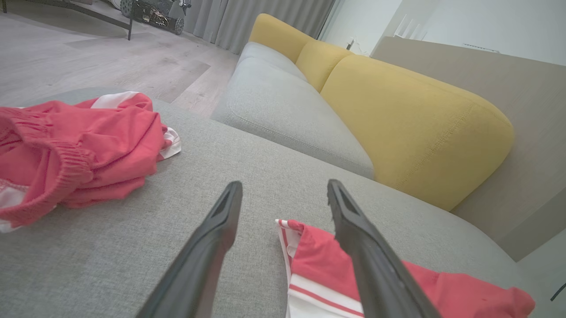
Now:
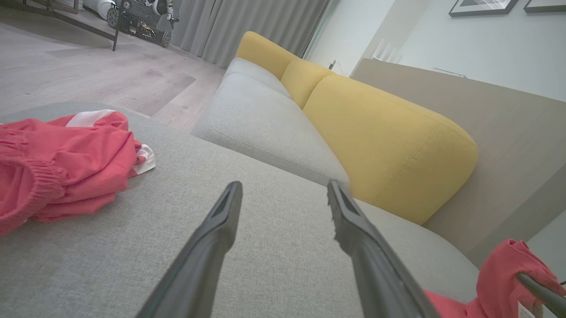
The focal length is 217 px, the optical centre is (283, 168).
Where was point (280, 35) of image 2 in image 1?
[294, 17]
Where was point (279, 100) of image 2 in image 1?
[296, 83]
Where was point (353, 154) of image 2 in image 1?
[377, 138]
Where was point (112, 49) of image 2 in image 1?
[127, 38]
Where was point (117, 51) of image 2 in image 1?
[133, 40]
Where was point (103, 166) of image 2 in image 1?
[131, 149]
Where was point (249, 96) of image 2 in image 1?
[266, 80]
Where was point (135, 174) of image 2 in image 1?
[161, 158]
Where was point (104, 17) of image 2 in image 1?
[118, 6]
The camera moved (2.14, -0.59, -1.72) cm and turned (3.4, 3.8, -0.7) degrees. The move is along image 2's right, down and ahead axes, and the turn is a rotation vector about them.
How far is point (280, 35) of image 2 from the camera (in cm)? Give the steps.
In image 1: (294, 17)
Lens distortion: small
With the camera's turn undone = (294, 17) rotated by (-3.4, -3.8, 0.7) degrees = (281, 36)
Disparity in x = 281 - 280 = 1 px, too small to triangulate
Depth ≈ 327.5 cm
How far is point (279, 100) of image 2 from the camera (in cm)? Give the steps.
In image 1: (296, 83)
Lens distortion: small
With the camera's turn undone = (296, 83) rotated by (-3.4, -3.8, 0.7) degrees = (282, 98)
Disparity in x = 282 - 279 = 3 px, too small to triangulate
Depth ≈ 123.3 cm
